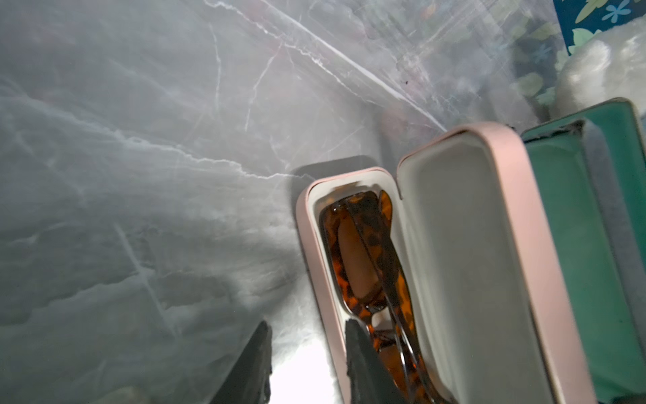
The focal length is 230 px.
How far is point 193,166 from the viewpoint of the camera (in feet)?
0.35

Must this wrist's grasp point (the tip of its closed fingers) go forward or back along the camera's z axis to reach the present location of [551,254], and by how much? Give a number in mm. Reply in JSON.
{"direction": "back", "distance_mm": 21}

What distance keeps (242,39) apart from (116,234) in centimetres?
11.3

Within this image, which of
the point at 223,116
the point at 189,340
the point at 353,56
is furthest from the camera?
the point at 353,56

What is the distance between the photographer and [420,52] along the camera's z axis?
0.660 feet

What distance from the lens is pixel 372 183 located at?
13.0cm

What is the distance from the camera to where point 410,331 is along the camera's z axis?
115 mm

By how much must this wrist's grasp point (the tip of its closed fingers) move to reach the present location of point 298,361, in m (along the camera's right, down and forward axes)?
(-0.009, 0.026, 0.020)

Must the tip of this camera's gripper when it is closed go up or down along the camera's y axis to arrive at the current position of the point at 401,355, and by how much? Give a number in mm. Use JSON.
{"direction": "down", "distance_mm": 22}

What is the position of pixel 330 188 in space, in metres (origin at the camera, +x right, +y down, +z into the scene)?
(0.008, -0.007, 0.123)

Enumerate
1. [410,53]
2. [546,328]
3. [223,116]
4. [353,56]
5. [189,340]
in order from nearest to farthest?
1. [546,328]
2. [189,340]
3. [223,116]
4. [353,56]
5. [410,53]

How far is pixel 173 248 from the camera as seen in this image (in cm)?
9.9

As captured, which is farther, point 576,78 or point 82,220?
point 576,78

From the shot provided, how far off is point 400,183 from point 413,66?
123mm

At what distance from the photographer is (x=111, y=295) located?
0.09 m

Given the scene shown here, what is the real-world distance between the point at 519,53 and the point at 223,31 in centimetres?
37.8

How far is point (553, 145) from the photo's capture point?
0.414ft

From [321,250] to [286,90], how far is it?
0.298 ft

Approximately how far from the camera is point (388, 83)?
17.6 cm

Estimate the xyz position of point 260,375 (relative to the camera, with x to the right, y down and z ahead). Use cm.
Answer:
(-1.8, 5.3, 7.4)

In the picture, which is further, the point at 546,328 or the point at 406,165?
the point at 406,165

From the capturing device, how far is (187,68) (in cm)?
11.4

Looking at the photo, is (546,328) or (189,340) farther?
(189,340)

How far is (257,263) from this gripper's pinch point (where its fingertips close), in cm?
4.1

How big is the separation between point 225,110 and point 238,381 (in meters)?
0.11

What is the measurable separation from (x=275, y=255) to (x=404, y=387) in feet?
0.30

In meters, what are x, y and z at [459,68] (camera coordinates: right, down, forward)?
(0.144, -0.126, 0.226)
